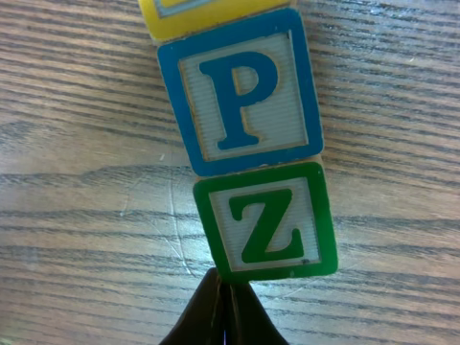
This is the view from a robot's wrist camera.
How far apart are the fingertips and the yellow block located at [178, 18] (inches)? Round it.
Distance from the claw tips to the yellow block located at [178, 18] is estimated at 3 inches.

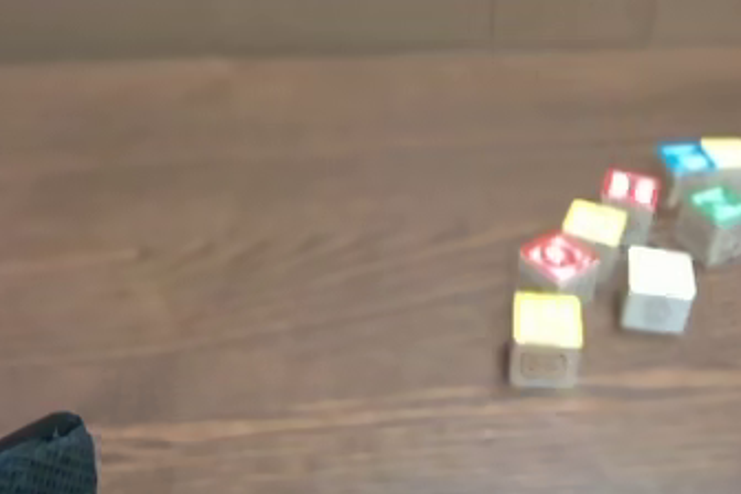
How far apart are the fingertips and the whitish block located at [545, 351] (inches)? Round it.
Distance from the claw tips to the whitish block located at [545, 351] is estimated at 9 inches.

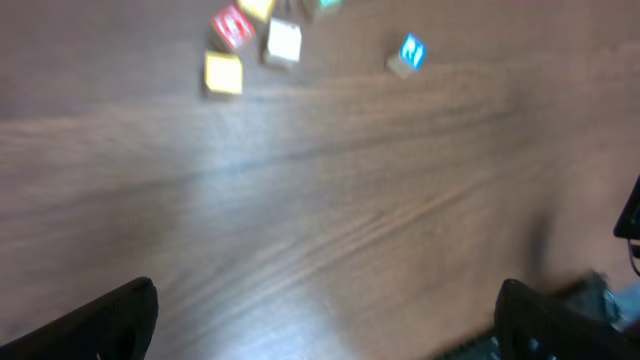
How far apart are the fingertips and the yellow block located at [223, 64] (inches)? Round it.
Distance from the claw tips to the yellow block located at [223, 64] is estimated at 10 inches.

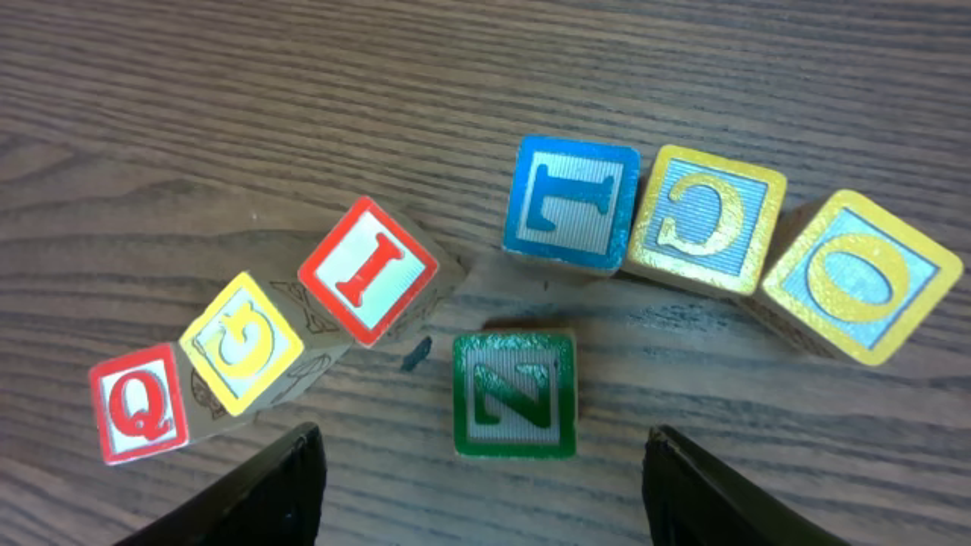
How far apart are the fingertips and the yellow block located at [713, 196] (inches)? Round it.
Distance from the claw tips to the yellow block located at [713, 196] is estimated at 3 inches.

